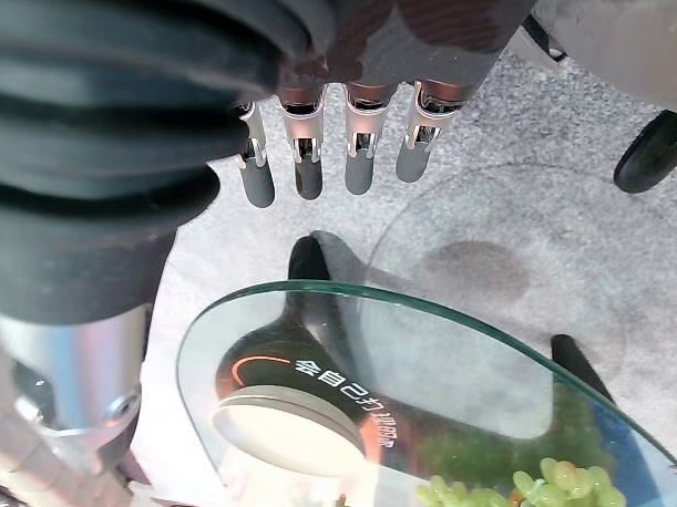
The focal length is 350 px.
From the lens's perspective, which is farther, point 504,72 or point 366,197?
point 366,197

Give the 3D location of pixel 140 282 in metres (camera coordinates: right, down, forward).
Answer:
(-0.034, 0.005, 0.060)

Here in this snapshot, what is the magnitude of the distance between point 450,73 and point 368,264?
0.694 m

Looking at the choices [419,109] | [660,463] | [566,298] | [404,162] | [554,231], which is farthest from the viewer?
[566,298]

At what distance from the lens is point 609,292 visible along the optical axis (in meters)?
0.702

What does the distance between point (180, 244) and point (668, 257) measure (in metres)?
1.002

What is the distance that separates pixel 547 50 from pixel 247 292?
28.9 cm

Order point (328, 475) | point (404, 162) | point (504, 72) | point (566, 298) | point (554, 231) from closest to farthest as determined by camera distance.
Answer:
point (404, 162) < point (328, 475) < point (504, 72) < point (554, 231) < point (566, 298)

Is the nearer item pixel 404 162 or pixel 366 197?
pixel 404 162

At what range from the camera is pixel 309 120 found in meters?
0.135

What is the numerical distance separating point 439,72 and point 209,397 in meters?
0.488

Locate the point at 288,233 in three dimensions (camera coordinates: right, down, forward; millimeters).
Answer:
(-110, -43, 773)

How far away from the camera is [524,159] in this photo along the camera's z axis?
1.921ft

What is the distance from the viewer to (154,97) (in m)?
0.047

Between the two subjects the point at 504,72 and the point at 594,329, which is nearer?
the point at 504,72

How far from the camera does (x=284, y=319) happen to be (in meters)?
0.343

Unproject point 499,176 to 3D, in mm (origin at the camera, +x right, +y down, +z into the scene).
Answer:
(269, -128, 608)

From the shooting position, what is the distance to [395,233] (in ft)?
2.349

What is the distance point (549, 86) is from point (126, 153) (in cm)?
61.6

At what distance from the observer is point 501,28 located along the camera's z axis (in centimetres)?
7.1

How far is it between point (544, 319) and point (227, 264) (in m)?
0.742

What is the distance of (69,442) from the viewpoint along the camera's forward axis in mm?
68

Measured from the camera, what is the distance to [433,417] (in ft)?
1.270
